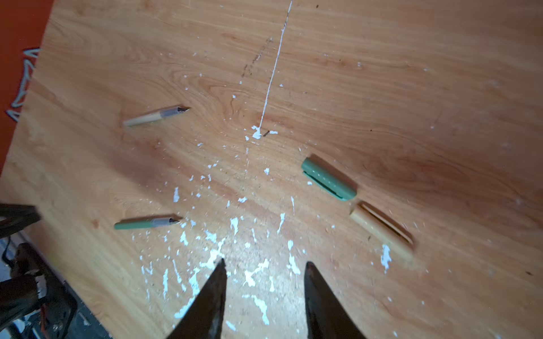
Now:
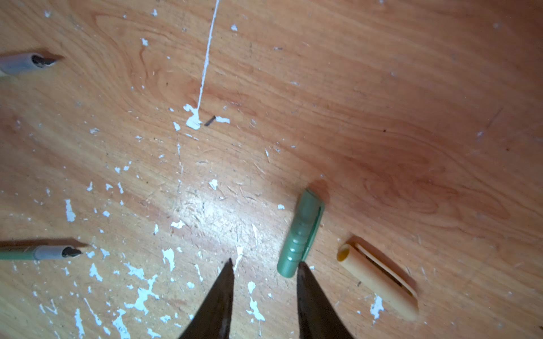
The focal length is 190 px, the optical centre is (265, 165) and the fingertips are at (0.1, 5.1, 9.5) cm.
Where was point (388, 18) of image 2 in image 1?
[363, 72]
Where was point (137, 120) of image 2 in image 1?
[225, 136]
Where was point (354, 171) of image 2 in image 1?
[355, 156]
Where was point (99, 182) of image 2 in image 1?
[197, 174]
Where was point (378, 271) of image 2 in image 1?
[380, 223]
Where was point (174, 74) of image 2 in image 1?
[248, 110]
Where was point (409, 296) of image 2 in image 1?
[408, 244]
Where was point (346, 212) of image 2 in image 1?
[353, 183]
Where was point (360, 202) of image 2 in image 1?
[361, 177]
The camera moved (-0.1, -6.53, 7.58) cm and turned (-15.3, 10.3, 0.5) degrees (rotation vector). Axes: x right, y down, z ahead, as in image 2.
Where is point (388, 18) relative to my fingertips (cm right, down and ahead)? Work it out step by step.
In image 1: (363, 72)
Lens distortion: small
With the camera's turn undone = (363, 72) rotated by (15.3, -10.3, -0.5) degrees = (335, 8)
Parallax in x = 335 - 388 = -53 px
Pixels from centre = 335 - 265 = 70 px
Depth = (focal length * move right - pixels from centre * move ahead) / parallax = (190 * (-0.1) - 70 * 7.58) / (-53) = (-19 - 530.6) / (-53) = -549.6 / (-53) = 10.4 cm
Right of the camera: about 6.8 cm
Down from the camera: about -7.5 cm
From the fingertips = (right, down, depth) - fingertips = (6.8, -7.5, 10.4) - (0.1, 5.1, 9.5) = (6.7, -12.6, 0.9) cm
Would the fingertips close on that exact spot? no
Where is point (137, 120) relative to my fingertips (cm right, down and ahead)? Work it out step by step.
In image 1: (225, 136)
Lens distortion: small
With the camera's turn undone = (225, 136) rotated by (15.3, -10.3, -0.5) degrees = (182, 77)
Parallax in x = 182 - 137 = 45 px
Pixels from centre = 182 - 265 = -83 px
Depth = (focal length * move right - pixels from centre * move ahead) / parallax = (190 * (-0.1) - (-83) * 7.58) / 45 = (-19 - (-629.14)) / 45 = 610.14 / 45 = 13.6 cm
Right of the camera: about -9.2 cm
Down from the camera: about -3.0 cm
From the fingertips = (right, down, depth) - fingertips = (-9.2, -3.0, 13.6) - (0.1, 5.1, 9.5) = (-9.3, -8.1, 4.1) cm
Would the fingertips close on that exact spot? no
